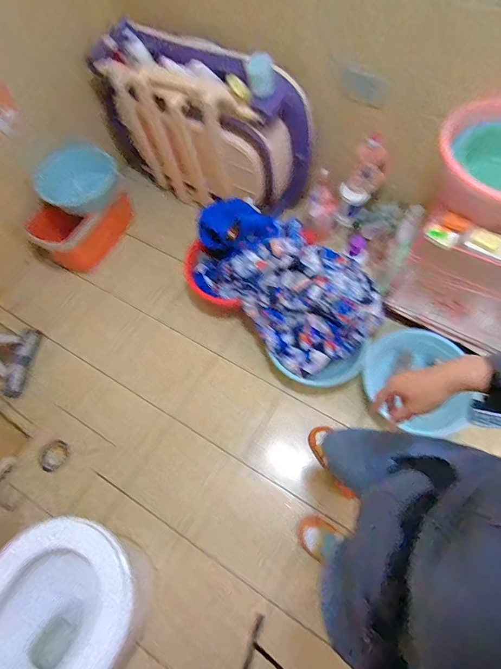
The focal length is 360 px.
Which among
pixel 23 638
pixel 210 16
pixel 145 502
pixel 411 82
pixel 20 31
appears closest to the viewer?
pixel 23 638

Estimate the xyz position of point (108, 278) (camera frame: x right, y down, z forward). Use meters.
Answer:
(-0.661, -0.259, 1.701)

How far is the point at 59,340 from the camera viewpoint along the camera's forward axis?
160.0 centimetres

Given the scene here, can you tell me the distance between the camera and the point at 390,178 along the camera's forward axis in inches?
57.05

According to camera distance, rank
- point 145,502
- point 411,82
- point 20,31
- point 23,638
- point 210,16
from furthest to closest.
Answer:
point 20,31
point 210,16
point 145,502
point 411,82
point 23,638

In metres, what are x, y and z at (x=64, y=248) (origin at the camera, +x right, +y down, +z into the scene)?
(-0.823, -0.380, 1.611)

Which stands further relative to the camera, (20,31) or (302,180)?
(20,31)

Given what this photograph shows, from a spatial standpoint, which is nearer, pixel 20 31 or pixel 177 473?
pixel 177 473

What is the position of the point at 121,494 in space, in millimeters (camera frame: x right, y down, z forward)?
(-477, 589, 1344)

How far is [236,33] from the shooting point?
1.484 metres

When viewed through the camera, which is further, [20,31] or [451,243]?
[20,31]

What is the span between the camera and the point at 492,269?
3.390ft

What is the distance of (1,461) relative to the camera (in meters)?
1.379

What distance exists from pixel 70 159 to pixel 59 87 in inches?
37.55

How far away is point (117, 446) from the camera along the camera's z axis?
1.439m

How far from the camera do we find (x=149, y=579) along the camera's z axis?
1.247 m

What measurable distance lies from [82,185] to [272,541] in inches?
62.79

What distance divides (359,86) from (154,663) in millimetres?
2012

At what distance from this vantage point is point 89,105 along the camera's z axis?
2.165 m

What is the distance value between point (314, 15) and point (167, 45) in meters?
0.527

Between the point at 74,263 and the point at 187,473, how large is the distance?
1.059 meters

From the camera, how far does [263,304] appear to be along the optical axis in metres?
1.384

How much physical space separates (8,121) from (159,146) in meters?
0.573
